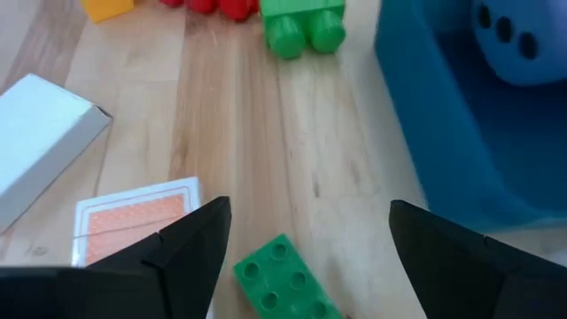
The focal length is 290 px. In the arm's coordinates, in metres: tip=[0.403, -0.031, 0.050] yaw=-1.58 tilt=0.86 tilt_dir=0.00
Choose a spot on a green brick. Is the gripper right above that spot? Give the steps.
Green brick: pixel (285, 283)
Where the gripper would land: (304, 247)
Gap right in the image: about -0.011 m
Gap up in the image: about -0.020 m
Image right, in the arm's axes = (cos(yaw), sin(yaw)) = (cos(-1.58), sin(-1.58)) = (-0.009, -1.000)
Image up, in the arm's axes = (-sin(yaw), cos(yaw)) = (1.000, -0.009)
Move = gap right * image right + gap up * image up = -0.011 * (-0.009, -1.000) + (-0.020) * (1.000, -0.009) = (-0.020, 0.011) m
Target = tip + move = (0.403, -0.031) + (-0.020, 0.011) = (0.383, -0.020) m
Distance to move = sqrt((-0.020)^2 + 0.011^2) = 0.023 m
Lined up (within 0.02 m)? 0.023 >= 0.02, so no
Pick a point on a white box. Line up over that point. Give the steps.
White box: pixel (40, 151)
Where the gripper would land: (304, 247)
Gap right in the image: about -0.157 m
Gap up in the image: about 0.050 m
Image right, in the arm's axes = (cos(yaw), sin(yaw)) = (cos(-1.58), sin(-1.58)) = (-0.009, -1.000)
Image up, in the arm's axes = (-sin(yaw), cos(yaw)) = (1.000, -0.009)
Move = gap right * image right + gap up * image up = -0.157 * (-0.009, -1.000) + 0.050 * (1.000, -0.009) = (0.051, 0.157) m
Target = tip + move = (0.403, -0.031) + (0.051, 0.157) = (0.454, 0.126) m
Distance to move = sqrt(0.051^2 + 0.157^2) = 0.165 m
Lined up already (within 0.02 m)? 0.165 >= 0.02, so no
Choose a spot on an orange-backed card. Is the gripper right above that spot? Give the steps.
Orange-backed card: pixel (134, 221)
Where the gripper would land: (304, 247)
Gap right in the image: about -0.092 m
Gap up in the image: about 0.009 m
Image right, in the arm's axes = (cos(yaw), sin(yaw)) = (cos(-1.58), sin(-1.58)) = (-0.009, -1.000)
Image up, in the arm's axes = (-sin(yaw), cos(yaw)) = (1.000, -0.009)
Move = gap right * image right + gap up * image up = -0.092 * (-0.009, -1.000) + 0.009 * (1.000, -0.009) = (0.010, 0.092) m
Target = tip + move = (0.403, -0.031) + (0.010, 0.092) = (0.413, 0.061) m
Distance to move = sqrt(0.010^2 + 0.092^2) = 0.093 m
Lined up (within 0.02 m)? 0.093 >= 0.02, so no
